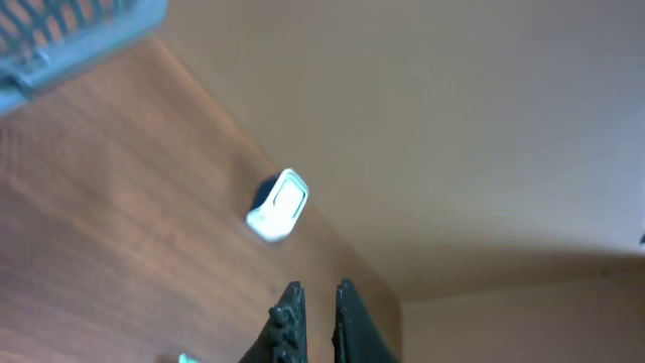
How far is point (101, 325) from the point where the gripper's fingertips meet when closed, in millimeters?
428

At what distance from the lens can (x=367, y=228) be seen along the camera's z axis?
0.944 metres

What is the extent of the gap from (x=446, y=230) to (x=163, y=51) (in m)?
0.798

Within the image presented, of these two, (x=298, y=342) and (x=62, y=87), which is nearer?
(x=298, y=342)

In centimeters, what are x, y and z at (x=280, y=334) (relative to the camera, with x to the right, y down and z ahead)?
(-0.9, 3.1, 6.7)

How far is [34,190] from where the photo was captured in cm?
38.2

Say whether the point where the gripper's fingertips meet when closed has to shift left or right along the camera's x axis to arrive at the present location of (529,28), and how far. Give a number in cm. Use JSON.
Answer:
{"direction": "right", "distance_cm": 33.0}

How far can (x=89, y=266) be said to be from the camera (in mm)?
404

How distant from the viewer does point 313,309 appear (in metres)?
0.077

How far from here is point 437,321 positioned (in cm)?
113.5

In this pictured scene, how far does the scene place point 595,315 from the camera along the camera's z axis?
0.922 meters

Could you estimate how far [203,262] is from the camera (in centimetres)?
54.4

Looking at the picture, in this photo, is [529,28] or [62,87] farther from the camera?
[529,28]

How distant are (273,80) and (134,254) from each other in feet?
1.313

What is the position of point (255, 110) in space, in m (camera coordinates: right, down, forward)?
(-0.148, -0.157, 0.713)

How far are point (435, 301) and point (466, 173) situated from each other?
62.4cm

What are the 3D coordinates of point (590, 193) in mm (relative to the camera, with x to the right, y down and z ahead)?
(606, 24, 734)

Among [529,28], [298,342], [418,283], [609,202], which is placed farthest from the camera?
[418,283]

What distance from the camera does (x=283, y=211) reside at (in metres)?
0.664

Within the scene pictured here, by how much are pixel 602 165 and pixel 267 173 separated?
2.366ft

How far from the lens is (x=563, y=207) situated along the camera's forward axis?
2.543 ft

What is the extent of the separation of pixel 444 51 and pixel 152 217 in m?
0.550

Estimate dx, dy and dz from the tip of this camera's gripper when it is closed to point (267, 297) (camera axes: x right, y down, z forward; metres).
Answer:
(-0.109, 0.193, 0.546)

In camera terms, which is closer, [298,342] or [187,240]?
[298,342]

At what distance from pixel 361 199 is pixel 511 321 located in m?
0.646

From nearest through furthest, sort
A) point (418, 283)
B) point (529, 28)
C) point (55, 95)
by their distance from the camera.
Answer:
1. point (55, 95)
2. point (529, 28)
3. point (418, 283)

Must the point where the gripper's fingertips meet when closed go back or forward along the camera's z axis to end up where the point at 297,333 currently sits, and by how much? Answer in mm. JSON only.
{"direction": "back", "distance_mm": 27}
